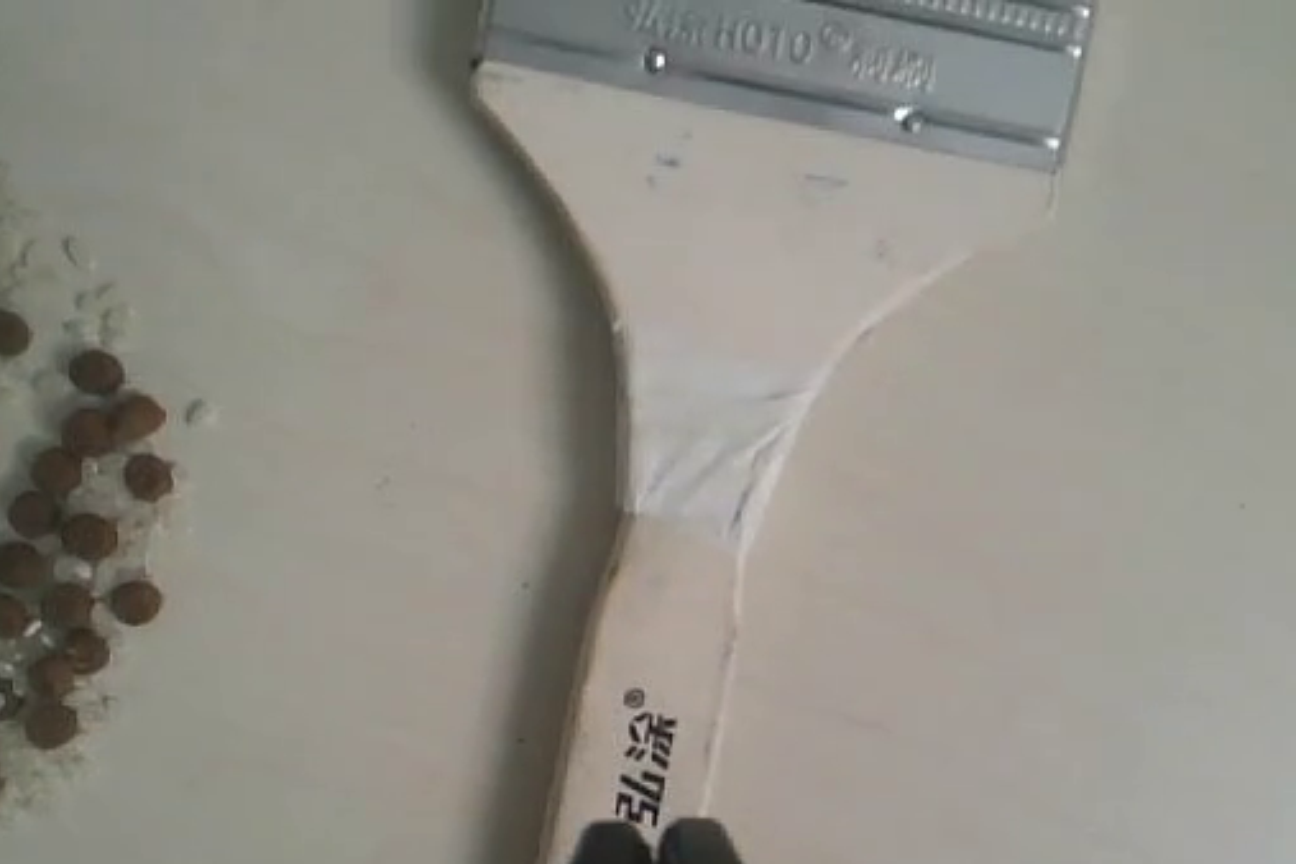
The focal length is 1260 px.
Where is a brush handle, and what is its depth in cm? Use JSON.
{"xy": [655, 678], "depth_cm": 20.5}
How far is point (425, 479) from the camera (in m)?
0.215
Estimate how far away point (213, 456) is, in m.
0.213
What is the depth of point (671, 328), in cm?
20.2
